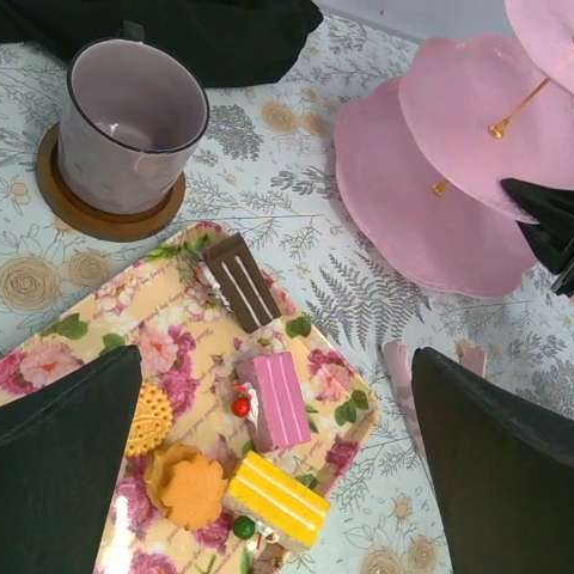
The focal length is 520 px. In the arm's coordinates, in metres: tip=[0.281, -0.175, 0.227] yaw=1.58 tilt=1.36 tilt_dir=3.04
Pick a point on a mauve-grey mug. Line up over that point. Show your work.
Mauve-grey mug: pixel (135, 107)
Where the gripper would land: (123, 458)
Offset right in the picture ~ -0.035 m, after correcting for the viewing angle (in raw pixels, the point is right of the landing spot)
Offset up in the picture ~ 0.237 m
Picture right, in the arm's axes = (cos(yaw), sin(yaw)) = (cos(1.58), sin(1.58)) = (-0.009, 1.000)
Picture up, in the arm's axes = (-sin(yaw), cos(yaw)) = (-1.000, -0.009)
Move = offset right * picture right + offset up * picture up = -0.035 * (-0.009, 1.000) + 0.237 * (-1.000, -0.009) = (-0.237, -0.037) m
Goal = tip + move = (0.281, -0.175) + (-0.237, -0.037) = (0.044, -0.212) m
Distance to move = sqrt((-0.237)**2 + (-0.037)**2) = 0.240 m
Lined up already (within 0.02 m)? 0.240 >= 0.02, so no
